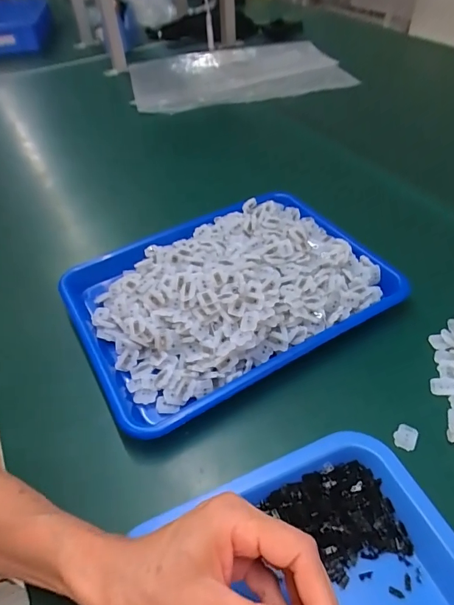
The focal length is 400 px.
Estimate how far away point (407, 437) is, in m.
0.343
